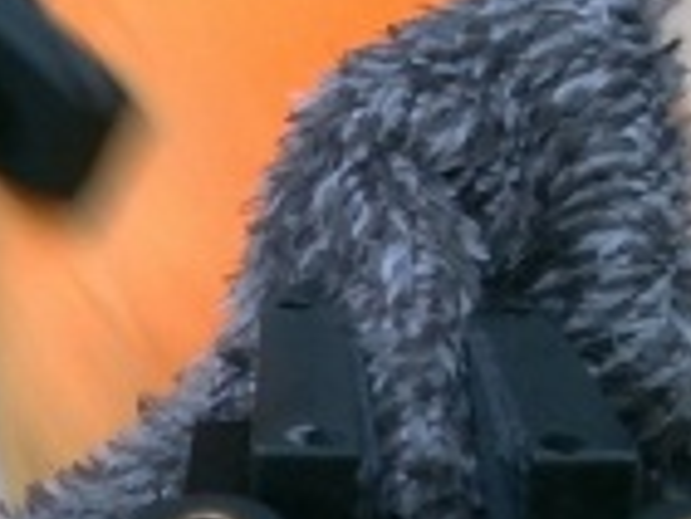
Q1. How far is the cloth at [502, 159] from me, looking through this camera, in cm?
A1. About 10.0 centimetres.

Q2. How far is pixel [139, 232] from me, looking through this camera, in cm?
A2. About 13.5 centimetres.

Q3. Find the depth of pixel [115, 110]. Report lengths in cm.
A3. About 12.9 centimetres.

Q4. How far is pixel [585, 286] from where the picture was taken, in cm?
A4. About 9.8 centimetres.

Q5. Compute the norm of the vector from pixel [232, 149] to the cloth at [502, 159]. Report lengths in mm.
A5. About 46 millimetres.

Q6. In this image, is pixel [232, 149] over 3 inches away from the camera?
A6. Yes.

